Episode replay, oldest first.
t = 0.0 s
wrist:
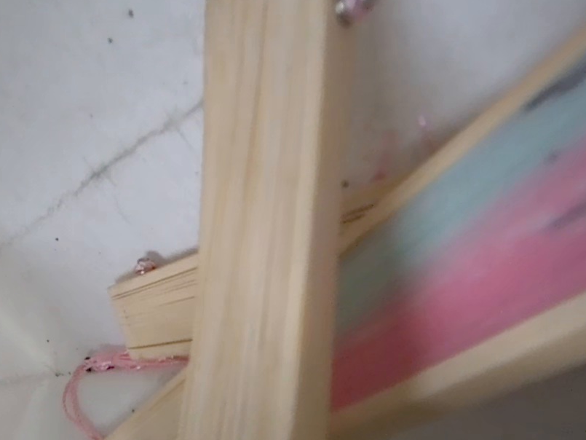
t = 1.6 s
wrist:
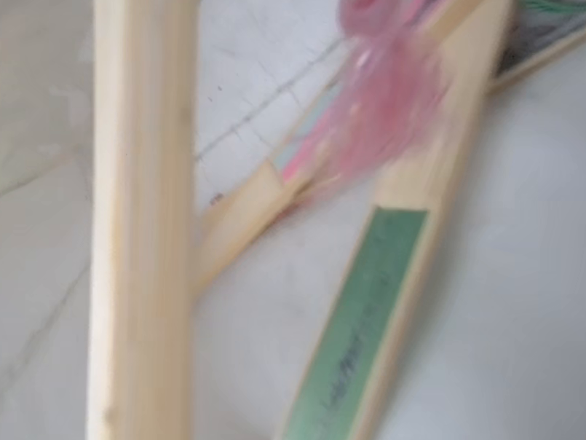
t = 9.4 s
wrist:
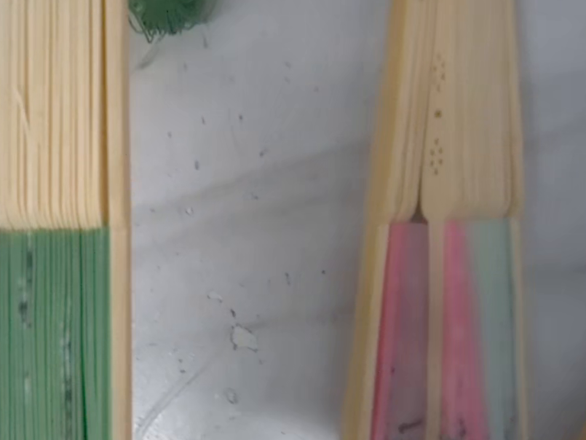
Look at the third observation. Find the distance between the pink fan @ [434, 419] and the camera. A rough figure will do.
~14 centimetres.
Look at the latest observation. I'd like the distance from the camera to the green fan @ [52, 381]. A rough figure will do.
~8 centimetres.
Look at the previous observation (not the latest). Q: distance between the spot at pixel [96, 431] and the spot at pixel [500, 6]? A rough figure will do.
~18 centimetres.
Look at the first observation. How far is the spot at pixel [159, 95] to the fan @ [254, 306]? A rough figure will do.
~5 centimetres.
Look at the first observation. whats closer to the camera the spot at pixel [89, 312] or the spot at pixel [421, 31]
The spot at pixel [421, 31].
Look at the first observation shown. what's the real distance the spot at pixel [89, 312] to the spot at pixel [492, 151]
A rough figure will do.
~14 centimetres.
